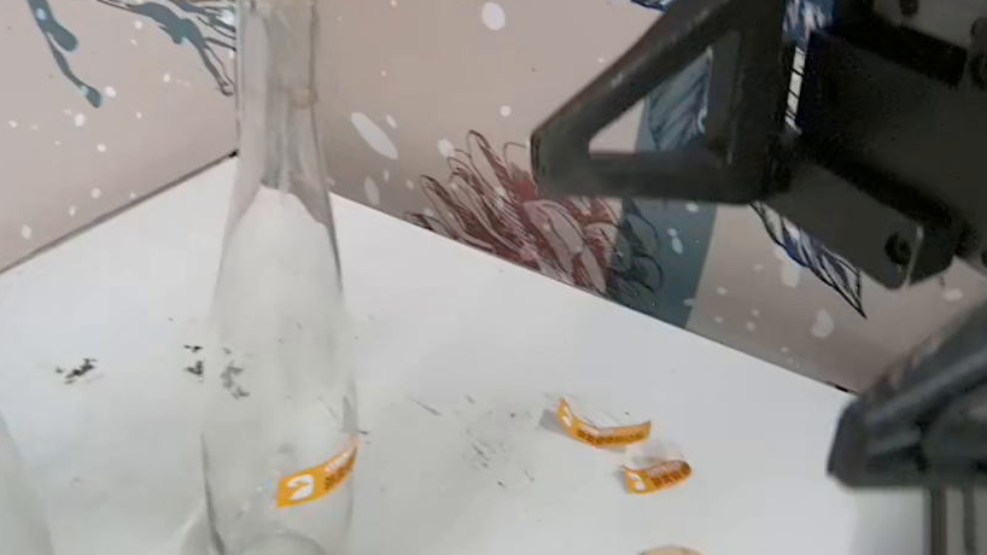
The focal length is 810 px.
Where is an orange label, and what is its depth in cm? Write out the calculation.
Location: (301, 488)
Opposite edges: (276, 501), (356, 460)
Apparent span = √((356 - 276)² + (501 - 460)²) = 90 px
Real span ≈ 4.2 cm
Distance = focal length × real span / apparent span = 810 × 4.2 / 90 = 37.8 cm
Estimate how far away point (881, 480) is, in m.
0.124
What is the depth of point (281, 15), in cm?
29.7
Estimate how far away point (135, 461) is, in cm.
52.6
